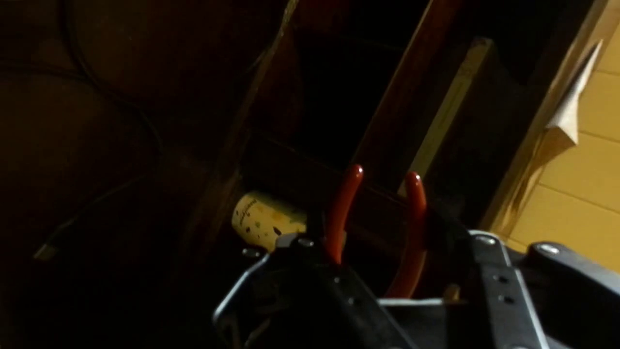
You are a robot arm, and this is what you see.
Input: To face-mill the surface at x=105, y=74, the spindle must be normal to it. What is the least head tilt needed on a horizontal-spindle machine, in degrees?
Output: 90
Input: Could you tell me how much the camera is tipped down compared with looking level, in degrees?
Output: 34
